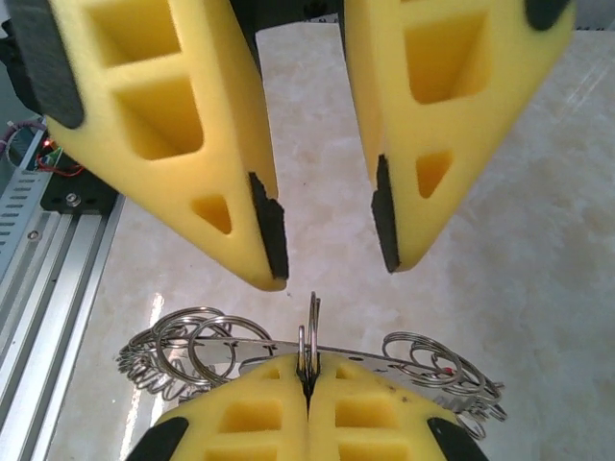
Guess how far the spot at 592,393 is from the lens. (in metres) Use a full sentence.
The distance from the camera to the spot at 592,393 is 0.309 m.
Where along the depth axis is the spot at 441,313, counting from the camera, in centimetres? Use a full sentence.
The z-distance from the camera to the spot at 441,313 is 34.1 cm.
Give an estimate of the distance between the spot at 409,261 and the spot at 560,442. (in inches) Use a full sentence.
The segment joining the spot at 409,261 and the spot at 560,442 has a length of 13.0 in.
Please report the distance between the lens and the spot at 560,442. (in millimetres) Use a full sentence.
The camera is separated from the spot at 560,442 by 290 mm.
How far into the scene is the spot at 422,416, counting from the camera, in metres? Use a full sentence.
Looking through the camera, the spot at 422,416 is about 0.063 m away.
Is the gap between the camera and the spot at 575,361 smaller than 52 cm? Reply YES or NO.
YES
